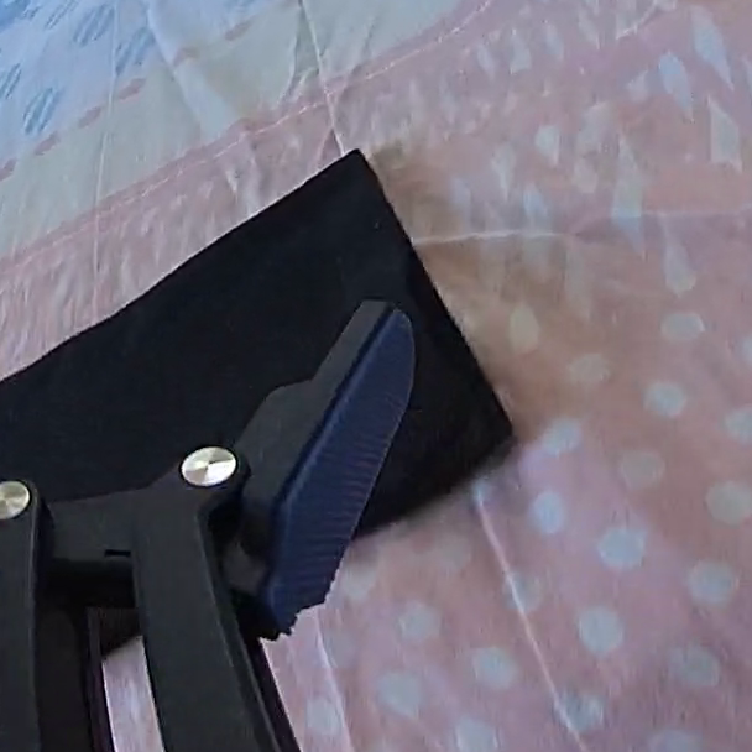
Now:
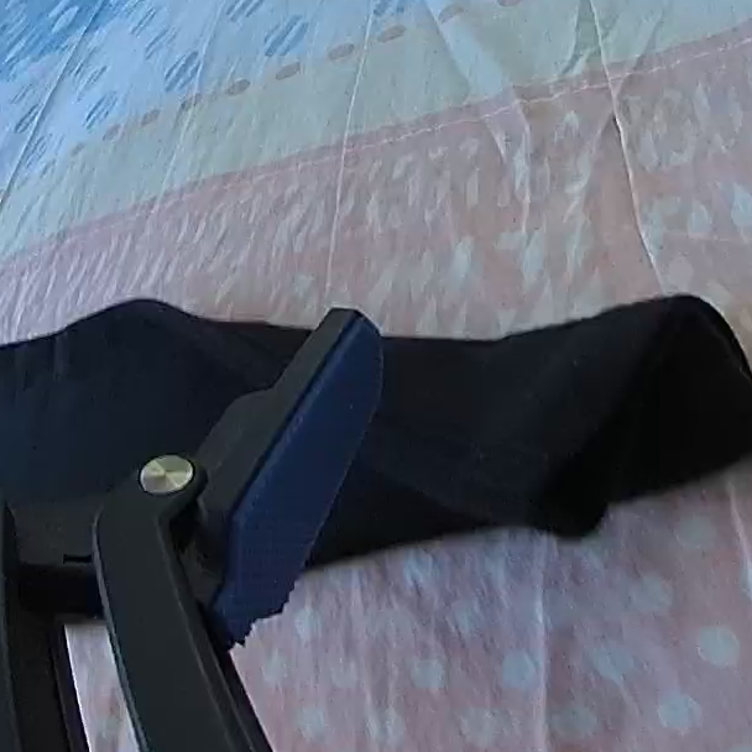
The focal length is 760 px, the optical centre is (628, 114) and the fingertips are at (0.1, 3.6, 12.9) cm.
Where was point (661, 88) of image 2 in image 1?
[375, 94]
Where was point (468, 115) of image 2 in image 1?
[202, 158]
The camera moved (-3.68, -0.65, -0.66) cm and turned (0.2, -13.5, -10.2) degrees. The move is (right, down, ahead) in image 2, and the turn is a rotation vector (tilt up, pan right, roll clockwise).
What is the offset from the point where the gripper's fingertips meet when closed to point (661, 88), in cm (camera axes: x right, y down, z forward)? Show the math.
Match in image 1: (375, 94)
Lens distortion: too large to triangulate
Depth ≈ 27.8 cm
Right of the camera = (x − centre x) × depth ÷ focal length = (661 − 628) × 27.8 ÷ 760 = 1.2 cm
Down from the camera = (y − centre y) × depth ÷ focal length = (88 − 114) × 27.8 ÷ 760 = -1.0 cm
Offset = (right, down, depth) − fingertips = (1.2, -1.0, 27.8) − (0.1, 3.6, 12.9) = (1.1, -4.6, 14.9) cm
Would the fingertips close on that exact spot? no
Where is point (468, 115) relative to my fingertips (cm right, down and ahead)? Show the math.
Match in image 1: (202, 158)
Lens distortion: too large to triangulate
Depth ≈ 29.8 cm
Right of the camera = (x − centre x) × depth ÷ focal length = (468 − 628) × 29.8 ÷ 760 = -6.3 cm
Down from the camera = (y − centre y) × depth ÷ focal length = (115 − 114) × 29.8 ÷ 760 = 0.0 cm
Offset = (right, down, depth) − fingertips = (-6.3, 0.0, 29.8) − (0.1, 3.6, 12.9) = (-6.4, -3.6, 16.9) cm
Would the fingertips close on that exact spot? no
